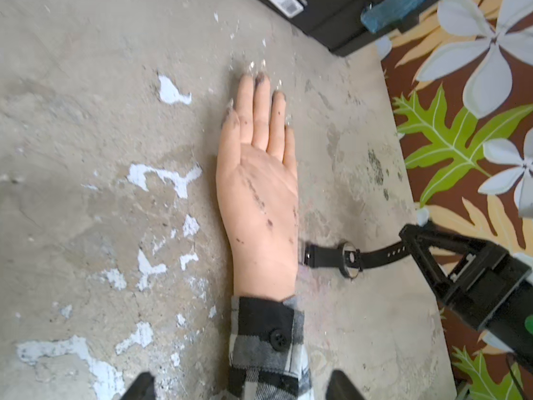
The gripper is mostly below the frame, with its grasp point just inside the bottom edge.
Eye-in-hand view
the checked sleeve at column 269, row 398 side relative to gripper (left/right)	Right.
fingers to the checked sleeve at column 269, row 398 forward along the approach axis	59 millimeters.
